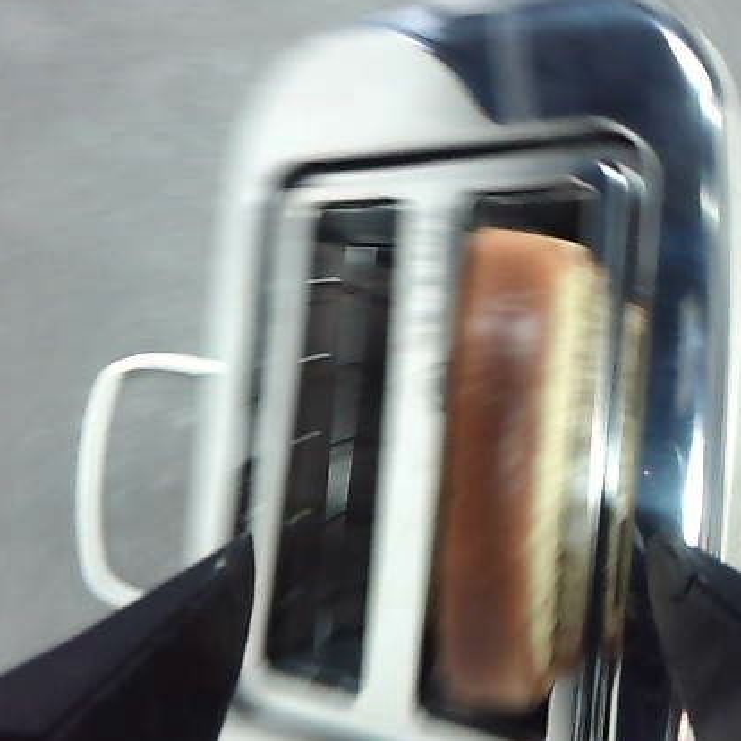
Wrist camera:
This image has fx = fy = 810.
- From the wrist camera, does the bread at pixel 512,484 show up left or right of the gripper?
- Right.
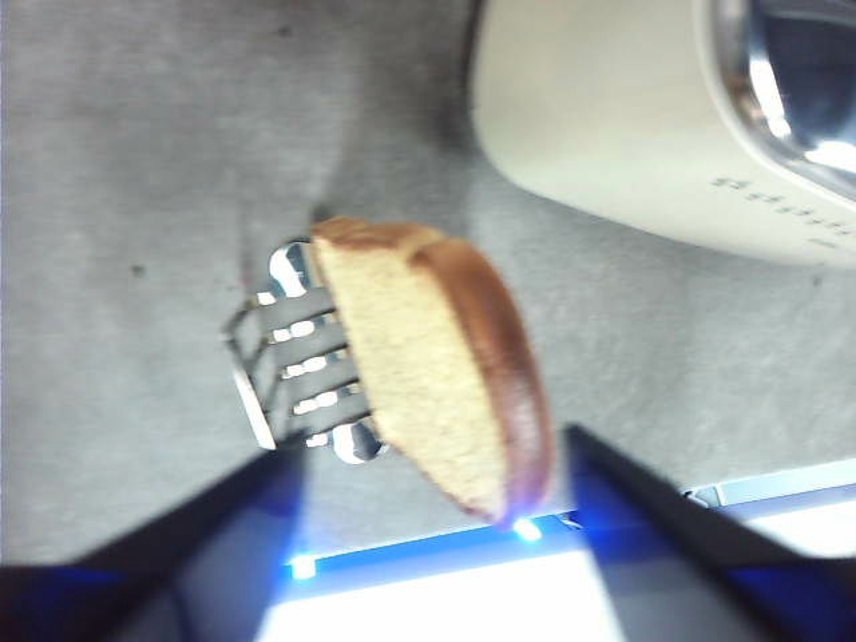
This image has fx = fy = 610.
- From the wrist camera, does the toaster at pixel 602,121 show up left or right of the gripper?
- Right.
